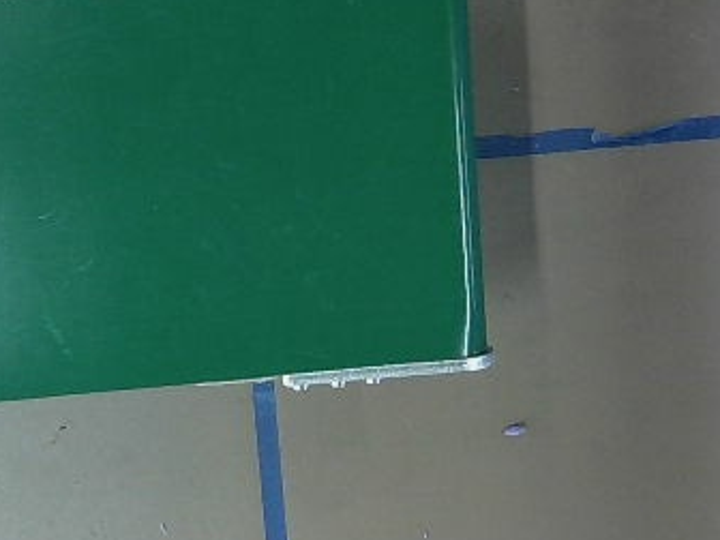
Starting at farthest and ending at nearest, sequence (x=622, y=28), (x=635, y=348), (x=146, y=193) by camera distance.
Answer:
(x=635, y=348), (x=622, y=28), (x=146, y=193)

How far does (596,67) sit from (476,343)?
0.140 meters

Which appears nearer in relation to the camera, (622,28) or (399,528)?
(622,28)

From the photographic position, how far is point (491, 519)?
0.472m

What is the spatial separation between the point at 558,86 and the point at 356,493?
0.677 feet

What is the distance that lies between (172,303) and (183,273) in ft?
0.040

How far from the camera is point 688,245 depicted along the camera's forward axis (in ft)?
1.490

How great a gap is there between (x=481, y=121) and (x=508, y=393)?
12.5 centimetres

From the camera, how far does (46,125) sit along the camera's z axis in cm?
35.9

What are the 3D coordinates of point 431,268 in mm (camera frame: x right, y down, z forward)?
(27, 0, 377)

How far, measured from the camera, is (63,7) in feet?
1.154

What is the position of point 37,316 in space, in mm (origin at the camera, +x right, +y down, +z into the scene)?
(-122, 17, 369)

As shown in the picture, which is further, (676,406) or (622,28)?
(676,406)

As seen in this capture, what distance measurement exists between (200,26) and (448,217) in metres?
0.116

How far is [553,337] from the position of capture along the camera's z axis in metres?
0.458

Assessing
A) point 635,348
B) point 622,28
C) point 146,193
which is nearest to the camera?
point 146,193

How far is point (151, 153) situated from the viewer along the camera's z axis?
363 mm

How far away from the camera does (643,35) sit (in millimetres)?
435

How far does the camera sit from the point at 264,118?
36.4cm

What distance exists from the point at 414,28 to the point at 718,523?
28.3cm

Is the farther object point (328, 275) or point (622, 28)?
point (622, 28)

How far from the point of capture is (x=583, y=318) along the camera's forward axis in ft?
1.499

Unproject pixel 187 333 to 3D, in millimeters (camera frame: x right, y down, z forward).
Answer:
(-66, 24, 373)
